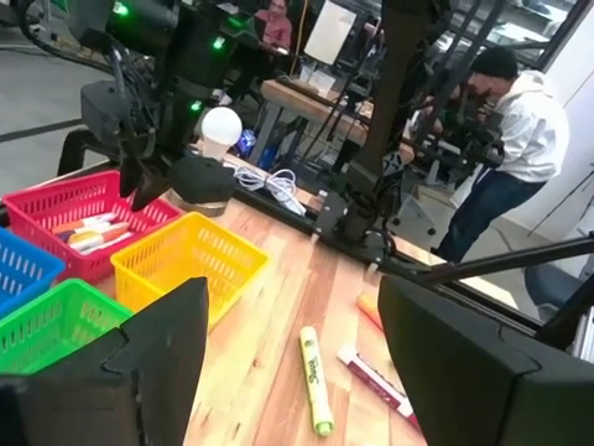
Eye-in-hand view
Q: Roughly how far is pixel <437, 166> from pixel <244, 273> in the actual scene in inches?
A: 124 inches
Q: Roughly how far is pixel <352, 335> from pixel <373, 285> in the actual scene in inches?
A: 6 inches
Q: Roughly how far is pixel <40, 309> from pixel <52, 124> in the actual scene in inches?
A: 109 inches
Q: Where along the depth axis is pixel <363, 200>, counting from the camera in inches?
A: 26 inches
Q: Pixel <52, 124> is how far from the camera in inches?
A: 100 inches
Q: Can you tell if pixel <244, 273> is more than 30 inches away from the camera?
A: nope
